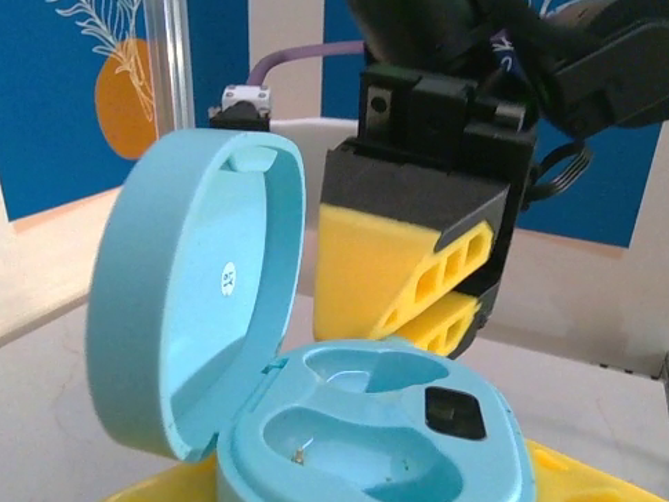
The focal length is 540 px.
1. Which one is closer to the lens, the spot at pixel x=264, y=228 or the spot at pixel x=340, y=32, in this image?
That would be the spot at pixel x=264, y=228.
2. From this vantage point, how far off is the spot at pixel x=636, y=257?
That's 635 mm.
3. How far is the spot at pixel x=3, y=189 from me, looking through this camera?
It's roughly 626 mm from the lens.
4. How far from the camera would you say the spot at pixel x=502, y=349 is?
It's 648 mm away.
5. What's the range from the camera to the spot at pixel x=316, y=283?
Around 145 mm.
